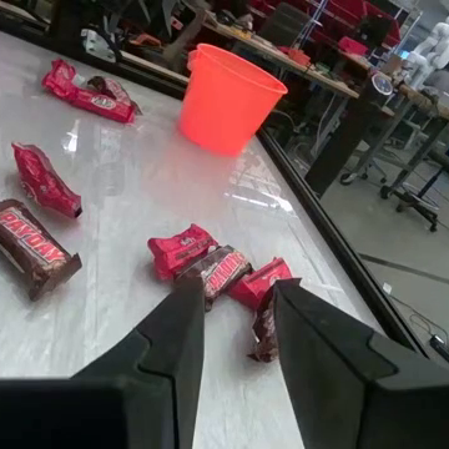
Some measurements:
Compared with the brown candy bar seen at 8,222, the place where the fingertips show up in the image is lower.
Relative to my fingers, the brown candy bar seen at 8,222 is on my left.
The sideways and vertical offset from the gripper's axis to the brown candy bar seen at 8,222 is 144 millimetres left and 40 millimetres down.
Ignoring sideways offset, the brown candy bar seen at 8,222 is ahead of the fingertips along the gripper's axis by 163 millimetres.
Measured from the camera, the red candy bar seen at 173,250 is 330 millimetres away.
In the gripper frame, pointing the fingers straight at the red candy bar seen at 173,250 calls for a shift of 33 millimetres left and 79 millimetres down.
